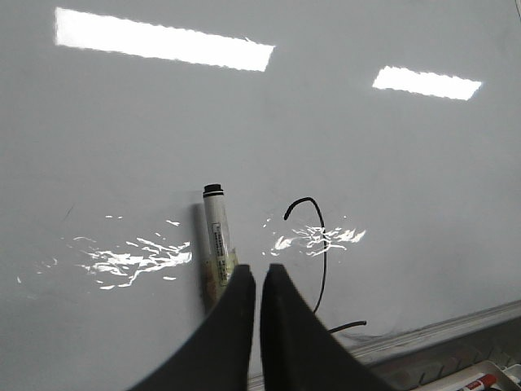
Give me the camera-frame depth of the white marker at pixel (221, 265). Around 286 millimetres.
